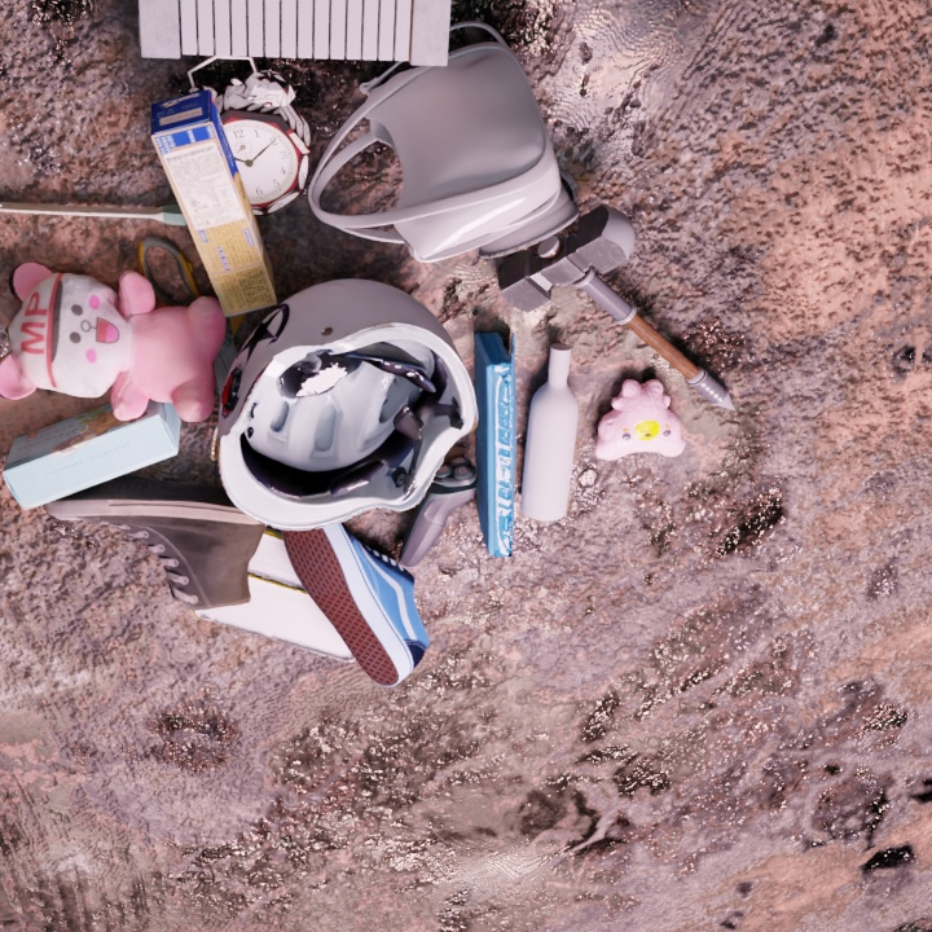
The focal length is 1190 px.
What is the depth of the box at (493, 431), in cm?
126.0
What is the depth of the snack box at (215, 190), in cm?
106.8
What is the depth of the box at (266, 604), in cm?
134.8
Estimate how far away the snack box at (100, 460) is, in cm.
121.0
